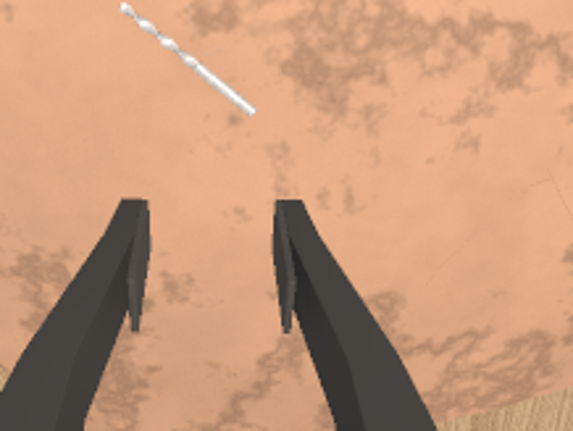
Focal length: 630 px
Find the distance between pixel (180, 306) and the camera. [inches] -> 12.6
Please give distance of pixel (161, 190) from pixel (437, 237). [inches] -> 5.4
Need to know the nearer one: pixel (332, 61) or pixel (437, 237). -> pixel (332, 61)
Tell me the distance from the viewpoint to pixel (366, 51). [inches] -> 9.8
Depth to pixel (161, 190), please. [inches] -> 11.0
